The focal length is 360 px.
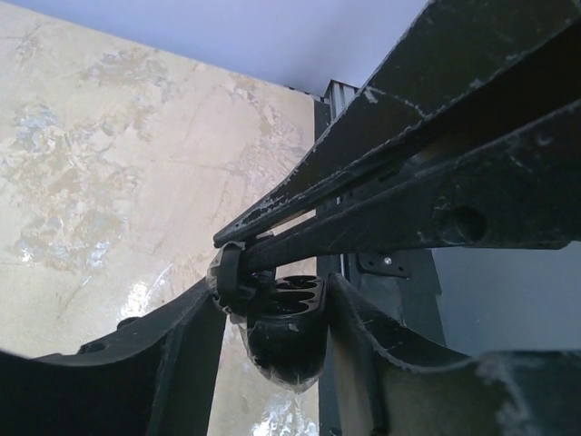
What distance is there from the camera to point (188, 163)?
0.440 metres

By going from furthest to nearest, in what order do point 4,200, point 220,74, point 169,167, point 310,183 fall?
point 220,74 > point 169,167 > point 4,200 > point 310,183

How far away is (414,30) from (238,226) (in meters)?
0.070

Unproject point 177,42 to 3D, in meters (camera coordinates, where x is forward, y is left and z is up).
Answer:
(0.585, 0.198, 0.298)

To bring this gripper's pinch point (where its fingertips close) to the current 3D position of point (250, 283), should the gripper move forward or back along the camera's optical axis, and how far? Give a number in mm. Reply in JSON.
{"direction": "back", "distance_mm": 38}

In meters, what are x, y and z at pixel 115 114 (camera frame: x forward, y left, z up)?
(0.447, 0.230, 0.135)

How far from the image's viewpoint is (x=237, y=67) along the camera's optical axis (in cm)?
62.0

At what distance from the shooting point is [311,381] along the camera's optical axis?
0.352 ft

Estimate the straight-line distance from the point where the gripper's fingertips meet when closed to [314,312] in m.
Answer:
0.044

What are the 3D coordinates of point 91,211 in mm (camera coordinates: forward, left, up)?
(362, 211, 10)

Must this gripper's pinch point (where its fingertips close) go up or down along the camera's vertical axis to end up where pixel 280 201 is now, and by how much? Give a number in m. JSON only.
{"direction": "up", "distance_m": 0.030}

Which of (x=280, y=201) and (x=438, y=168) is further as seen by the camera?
(x=280, y=201)

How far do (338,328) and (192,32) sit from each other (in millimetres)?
610

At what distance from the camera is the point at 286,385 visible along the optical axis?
10.6 cm

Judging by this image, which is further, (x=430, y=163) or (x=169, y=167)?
(x=169, y=167)

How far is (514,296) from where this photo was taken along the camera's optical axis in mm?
477

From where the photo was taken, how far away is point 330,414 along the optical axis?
32.4 centimetres

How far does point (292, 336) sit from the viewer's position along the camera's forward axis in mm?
100

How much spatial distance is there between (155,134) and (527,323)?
539 mm

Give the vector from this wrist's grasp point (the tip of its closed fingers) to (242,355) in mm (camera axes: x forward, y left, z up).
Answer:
(180, 42, -101)

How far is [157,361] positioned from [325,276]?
35.2cm

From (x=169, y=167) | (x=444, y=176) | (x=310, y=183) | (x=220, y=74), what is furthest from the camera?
(x=220, y=74)

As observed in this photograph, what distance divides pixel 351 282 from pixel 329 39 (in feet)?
1.356

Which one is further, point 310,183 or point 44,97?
point 44,97

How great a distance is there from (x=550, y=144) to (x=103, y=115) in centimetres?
49.3

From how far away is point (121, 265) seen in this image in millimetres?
339

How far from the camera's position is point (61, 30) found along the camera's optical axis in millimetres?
507
